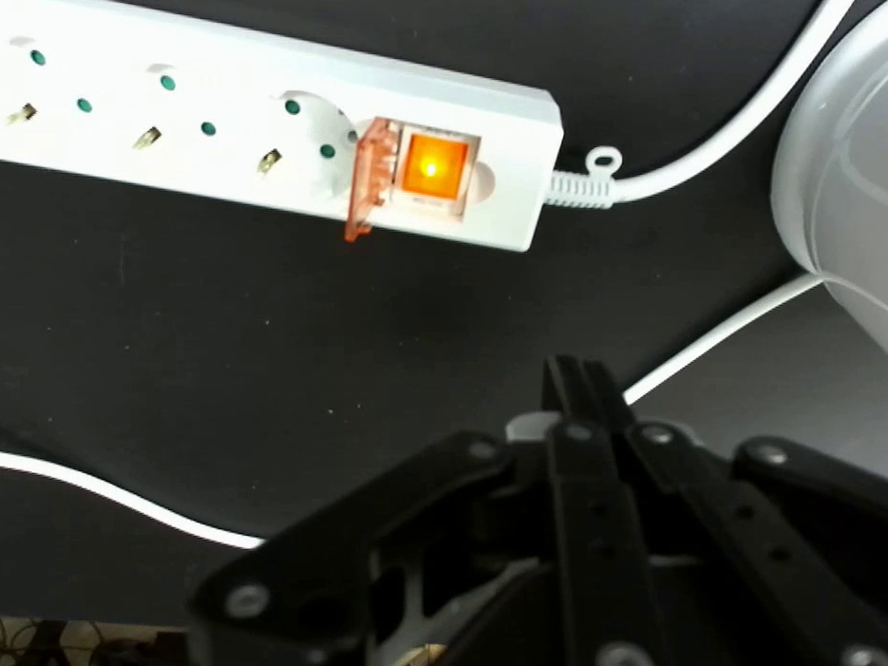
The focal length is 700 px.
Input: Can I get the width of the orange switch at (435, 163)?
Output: 2.0 centimeters
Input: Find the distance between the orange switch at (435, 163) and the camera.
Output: 23.9 centimeters
